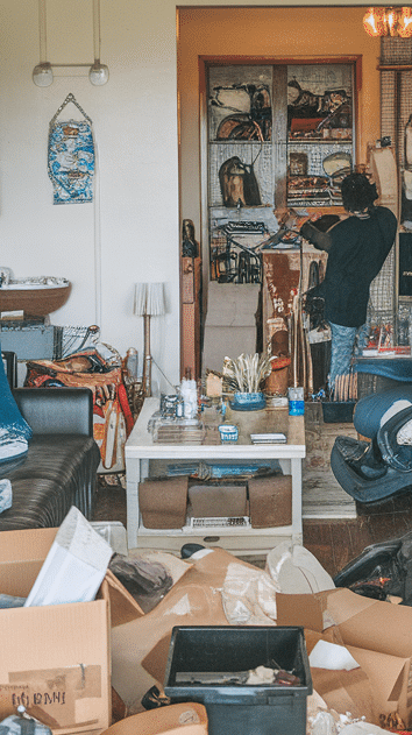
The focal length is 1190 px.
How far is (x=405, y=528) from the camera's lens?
17.6 feet

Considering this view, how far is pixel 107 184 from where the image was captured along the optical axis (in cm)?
750

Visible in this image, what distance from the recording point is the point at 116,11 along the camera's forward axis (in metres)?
7.33

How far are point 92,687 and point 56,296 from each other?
197 inches

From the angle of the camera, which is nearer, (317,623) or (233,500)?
(317,623)

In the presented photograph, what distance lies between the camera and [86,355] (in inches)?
273

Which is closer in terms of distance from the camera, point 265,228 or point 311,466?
point 311,466

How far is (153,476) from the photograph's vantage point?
17.4 ft

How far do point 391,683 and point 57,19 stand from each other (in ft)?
18.1

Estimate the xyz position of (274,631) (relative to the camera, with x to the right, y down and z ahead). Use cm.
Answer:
(16, 62, 278)

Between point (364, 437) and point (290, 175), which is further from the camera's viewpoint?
point (290, 175)

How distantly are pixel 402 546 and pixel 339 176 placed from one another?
6.23 meters

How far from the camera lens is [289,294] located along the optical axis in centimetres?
870

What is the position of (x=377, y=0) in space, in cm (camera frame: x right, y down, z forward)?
(106, -227, 732)

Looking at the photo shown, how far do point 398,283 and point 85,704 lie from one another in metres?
6.57

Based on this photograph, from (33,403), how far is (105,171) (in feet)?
8.13

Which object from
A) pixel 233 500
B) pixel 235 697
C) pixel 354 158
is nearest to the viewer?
pixel 235 697

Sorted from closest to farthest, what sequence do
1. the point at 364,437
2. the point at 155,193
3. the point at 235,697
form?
the point at 235,697
the point at 364,437
the point at 155,193

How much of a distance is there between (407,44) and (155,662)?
6471 millimetres

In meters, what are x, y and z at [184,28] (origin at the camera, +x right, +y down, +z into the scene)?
(-0.17, -2.71, 9.51)

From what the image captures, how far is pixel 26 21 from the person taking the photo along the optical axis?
740 cm

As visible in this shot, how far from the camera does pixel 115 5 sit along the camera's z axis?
7325 mm

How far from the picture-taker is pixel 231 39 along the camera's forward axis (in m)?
9.45
